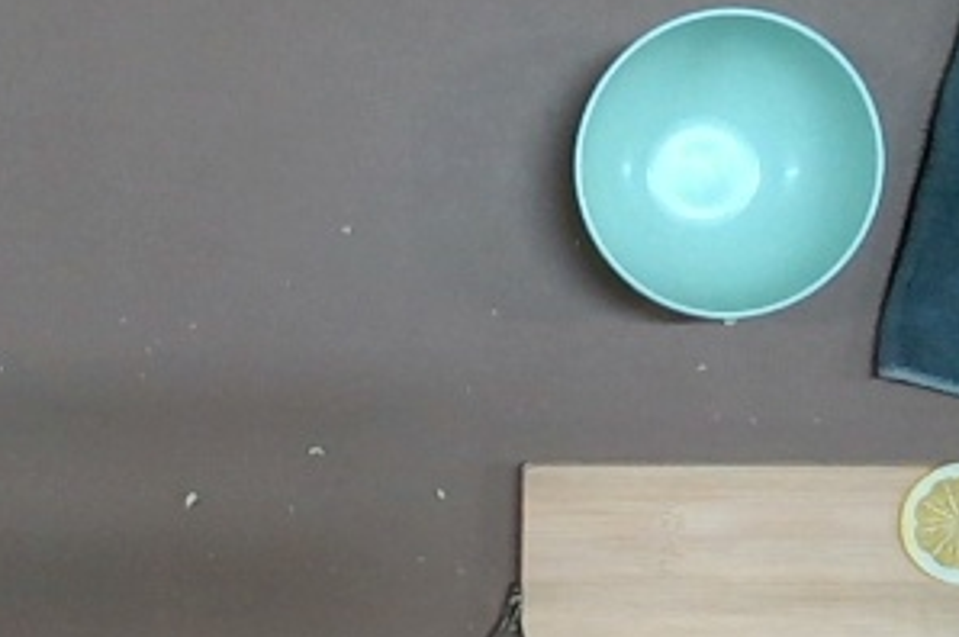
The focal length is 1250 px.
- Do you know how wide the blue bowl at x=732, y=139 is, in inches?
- 5.2 inches or so.
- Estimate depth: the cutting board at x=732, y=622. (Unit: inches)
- Its depth is about 23.3 inches.
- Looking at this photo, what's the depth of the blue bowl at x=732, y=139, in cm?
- Depth: 57.0 centimeters.
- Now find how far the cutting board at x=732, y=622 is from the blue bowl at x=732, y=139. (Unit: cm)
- Roughly 22.7 centimeters in a straight line.
